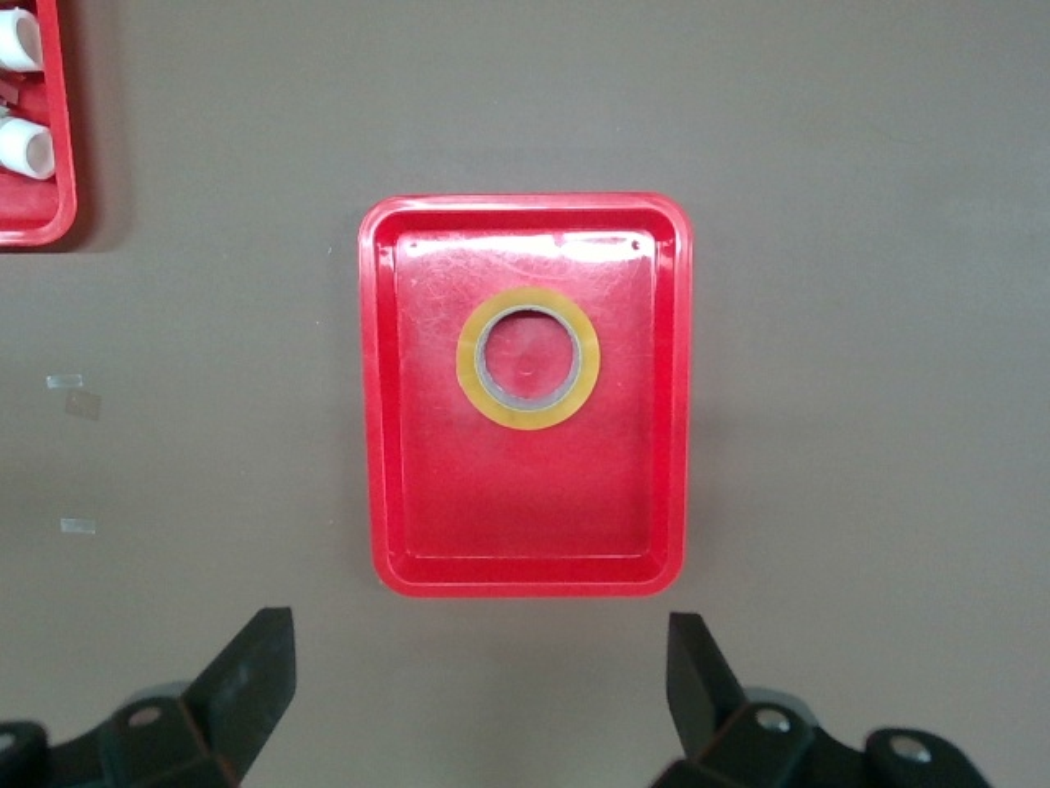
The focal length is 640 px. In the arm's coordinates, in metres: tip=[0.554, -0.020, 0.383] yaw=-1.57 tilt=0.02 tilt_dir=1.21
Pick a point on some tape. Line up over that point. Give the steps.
Tape: pixel (512, 411)
Going straight down, the gripper lands at: (520, 426)
Offset right in the picture ≈ -0.006 m
Offset up in the picture ≈ 0.012 m
Picture right, in the arm's axes = (cos(yaw), sin(yaw)) = (cos(-1.57), sin(-1.57)) = (0.001, -1.000)
Picture up, in the arm's axes = (-sin(yaw), cos(yaw)) = (1.000, 0.001)
Move = offset right × picture right + offset up × picture up = -0.006 × (0.001, -1.000) + 0.012 × (1.000, 0.001) = (0.012, 0.006) m
New position = tip + move = (0.554, -0.020) + (0.012, 0.006) = (0.566, -0.014) m
Length of the move = √(0.012² + 0.006²) = 0.013 m
Lined up before moving (within 0.02 m)? 0.013 < 0.02, so yes
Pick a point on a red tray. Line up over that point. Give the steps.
Red tray: pixel (527, 320)
Going straight down, the gripper lands at: (520, 426)
Offset right in the picture ≈ 0.006 m
Offset up in the picture ≈ 0.082 m
Picture right, in the arm's axes = (cos(yaw), sin(yaw)) = (cos(-1.57), sin(-1.57)) = (0.001, -1.000)
Picture up, in the arm's axes = (-sin(yaw), cos(yaw)) = (1.000, 0.001)
Move = offset right × picture right + offset up × picture up = 0.006 × (0.001, -1.000) + 0.082 × (1.000, 0.001) = (0.082, -0.006) m
New position = tip + move = (0.554, -0.020) + (0.082, -0.006) = (0.636, -0.026) m
Length of the move = √(0.082² + (-0.006)²) = 0.082 m
Lined up before moving (within 0.02 m)? 0.082 ≥ 0.02, so no
